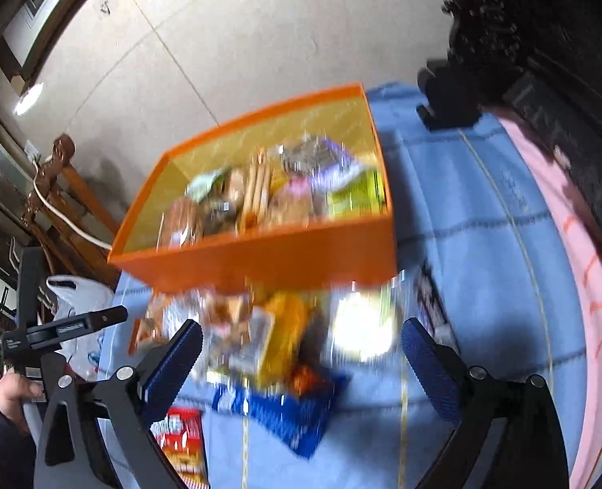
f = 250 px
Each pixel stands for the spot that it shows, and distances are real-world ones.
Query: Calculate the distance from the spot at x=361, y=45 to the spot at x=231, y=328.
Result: 0.440 m
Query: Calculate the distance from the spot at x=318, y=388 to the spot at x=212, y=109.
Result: 0.487 m
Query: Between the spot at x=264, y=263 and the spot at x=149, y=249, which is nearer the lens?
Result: the spot at x=264, y=263
